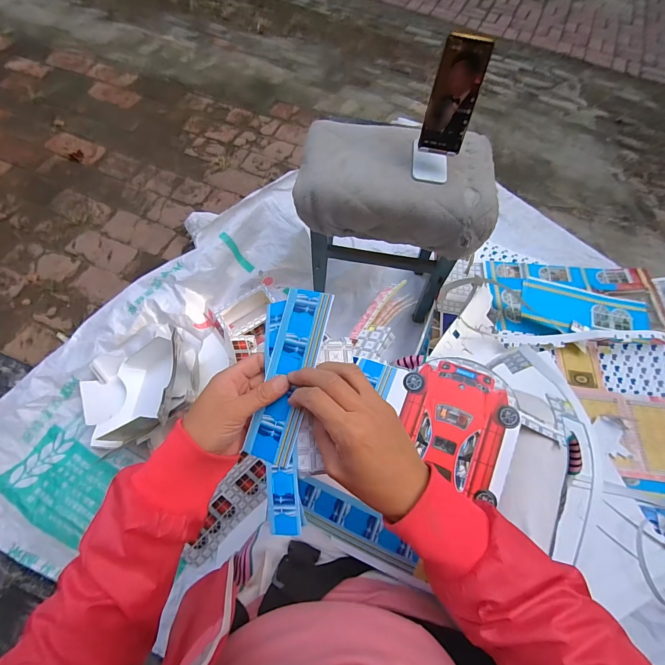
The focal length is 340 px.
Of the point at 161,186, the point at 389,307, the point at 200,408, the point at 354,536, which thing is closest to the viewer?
the point at 200,408

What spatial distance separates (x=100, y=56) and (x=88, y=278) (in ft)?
3.227

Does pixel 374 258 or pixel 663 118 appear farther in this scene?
pixel 663 118

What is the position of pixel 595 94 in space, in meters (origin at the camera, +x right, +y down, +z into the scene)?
(1.361, -1.231, 1.784)

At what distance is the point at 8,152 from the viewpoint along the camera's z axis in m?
1.133

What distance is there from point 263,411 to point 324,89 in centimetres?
150.4

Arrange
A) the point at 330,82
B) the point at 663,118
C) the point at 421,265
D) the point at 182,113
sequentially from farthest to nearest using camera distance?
the point at 663,118 → the point at 330,82 → the point at 182,113 → the point at 421,265

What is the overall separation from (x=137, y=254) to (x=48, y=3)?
1.347 metres

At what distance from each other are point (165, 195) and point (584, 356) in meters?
1.349

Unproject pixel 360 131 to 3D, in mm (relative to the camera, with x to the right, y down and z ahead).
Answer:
(55, -388, 664)

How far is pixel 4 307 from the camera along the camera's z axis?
966mm

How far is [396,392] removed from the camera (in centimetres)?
44.0

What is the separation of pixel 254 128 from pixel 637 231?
1.374 metres

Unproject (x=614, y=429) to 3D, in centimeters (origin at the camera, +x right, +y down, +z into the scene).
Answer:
(68.4, 23.5, 83.6)

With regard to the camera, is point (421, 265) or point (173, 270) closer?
point (421, 265)

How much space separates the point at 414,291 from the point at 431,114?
0.550 meters

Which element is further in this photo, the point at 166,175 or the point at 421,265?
the point at 166,175

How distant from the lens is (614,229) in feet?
3.738

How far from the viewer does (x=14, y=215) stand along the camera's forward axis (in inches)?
42.05

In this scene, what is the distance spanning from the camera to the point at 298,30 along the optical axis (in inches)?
68.53

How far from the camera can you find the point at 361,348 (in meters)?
0.489

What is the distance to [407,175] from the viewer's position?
63.4cm

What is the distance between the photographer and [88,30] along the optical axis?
1.385 metres
